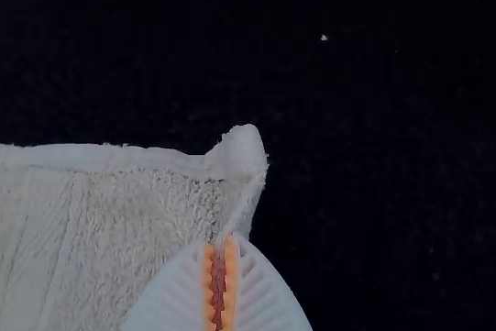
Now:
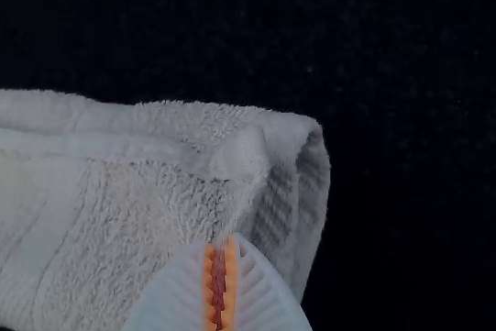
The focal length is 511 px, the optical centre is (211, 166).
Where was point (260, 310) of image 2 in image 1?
moved
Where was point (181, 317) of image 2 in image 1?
moved
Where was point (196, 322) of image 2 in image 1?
moved
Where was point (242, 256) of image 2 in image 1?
moved
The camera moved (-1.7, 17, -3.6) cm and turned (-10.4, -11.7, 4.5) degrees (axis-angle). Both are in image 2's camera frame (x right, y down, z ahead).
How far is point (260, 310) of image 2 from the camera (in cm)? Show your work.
Same point in image 1: it moved, so can't triangulate
Depth by eye ≈ 10.6 cm
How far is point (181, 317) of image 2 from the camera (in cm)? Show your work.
Same point in image 1: it moved, so can't triangulate
Depth by eye ≈ 10.7 cm
